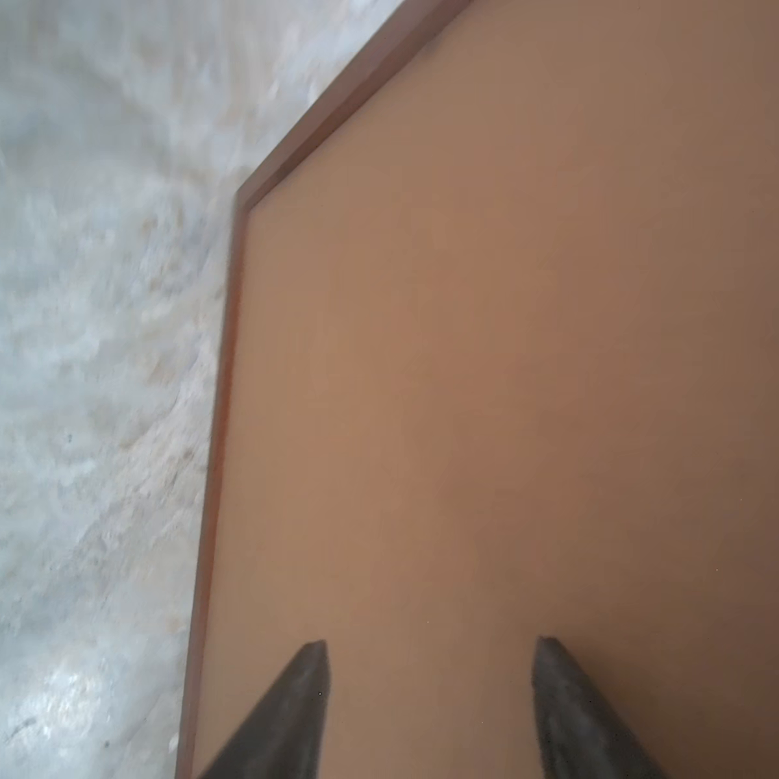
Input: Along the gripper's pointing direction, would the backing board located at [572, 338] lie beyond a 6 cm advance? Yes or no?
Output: no
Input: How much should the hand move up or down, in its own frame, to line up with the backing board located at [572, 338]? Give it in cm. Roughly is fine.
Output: up 6 cm
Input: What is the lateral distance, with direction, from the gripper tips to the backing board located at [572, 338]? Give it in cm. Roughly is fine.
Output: right 3 cm
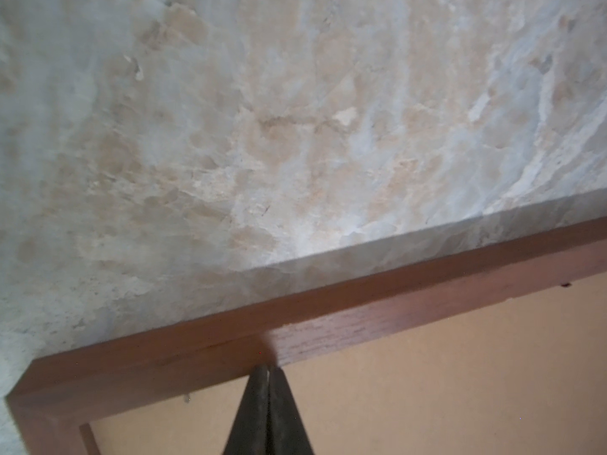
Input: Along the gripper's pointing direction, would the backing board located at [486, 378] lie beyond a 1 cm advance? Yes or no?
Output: yes
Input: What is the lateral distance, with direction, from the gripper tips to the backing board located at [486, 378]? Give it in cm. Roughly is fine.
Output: right 11 cm
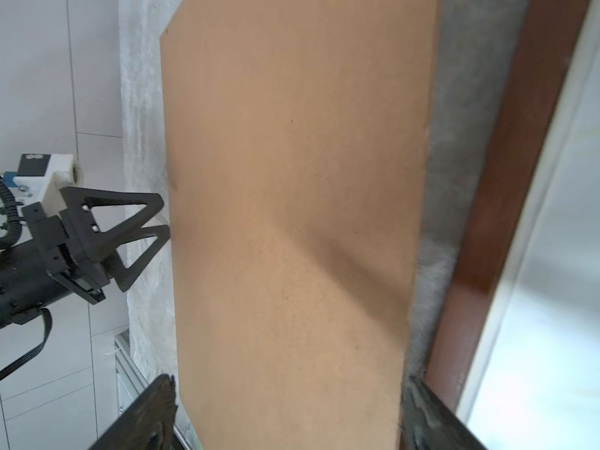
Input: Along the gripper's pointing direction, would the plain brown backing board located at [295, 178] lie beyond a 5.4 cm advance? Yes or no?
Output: yes
